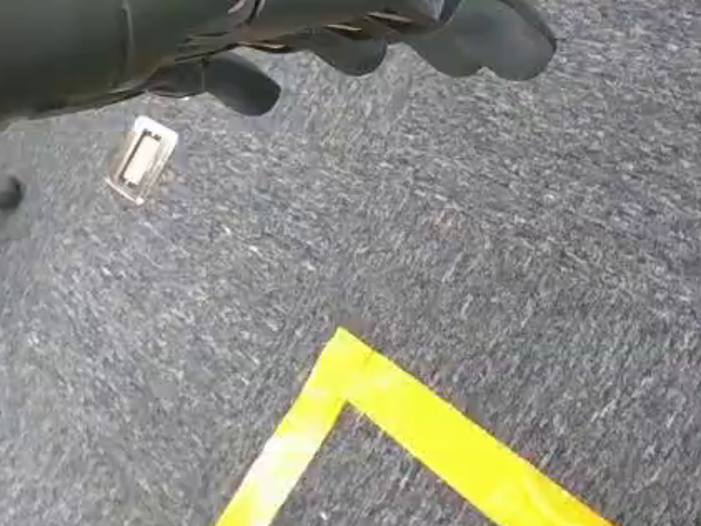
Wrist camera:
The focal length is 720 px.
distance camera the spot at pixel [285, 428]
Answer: 74.8 centimeters
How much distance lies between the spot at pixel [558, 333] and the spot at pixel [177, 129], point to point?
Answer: 63.3 centimeters
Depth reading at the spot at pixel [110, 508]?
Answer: 87.9 centimeters
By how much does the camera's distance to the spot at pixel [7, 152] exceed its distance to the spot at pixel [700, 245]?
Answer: 75.4 centimeters
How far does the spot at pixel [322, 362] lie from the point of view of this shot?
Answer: 74.4 centimeters
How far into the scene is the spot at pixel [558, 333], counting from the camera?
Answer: 60.3 centimeters
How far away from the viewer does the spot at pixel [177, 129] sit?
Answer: 100.9 centimeters
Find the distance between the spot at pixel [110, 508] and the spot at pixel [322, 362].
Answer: 36.1 centimeters
